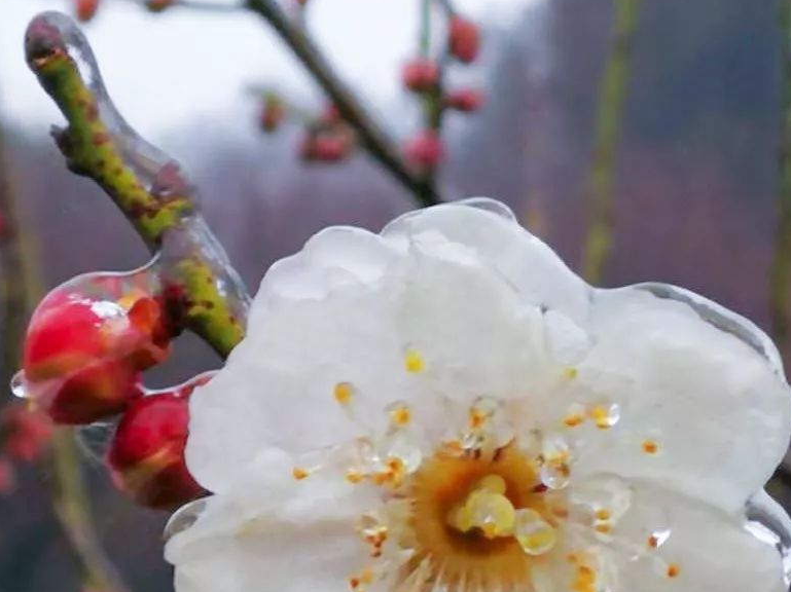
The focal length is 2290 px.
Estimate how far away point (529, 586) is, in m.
0.10
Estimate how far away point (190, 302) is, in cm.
9.4
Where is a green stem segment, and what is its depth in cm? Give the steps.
Pixel: (138, 183)
Endpoints: (34, 20), (238, 341)
Size in the image = √((238 − 34)² + (341 − 20)²) = 380 px
True size ≈ 1.6 cm
Depth = focal length × true size / size in the image = 2290 × 1.6 / 380 = 9.6 cm
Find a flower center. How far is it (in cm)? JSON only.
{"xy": [481, 512], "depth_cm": 9.5}
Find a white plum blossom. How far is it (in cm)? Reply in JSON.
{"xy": [481, 516], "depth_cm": 9.5}
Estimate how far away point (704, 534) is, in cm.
9.3
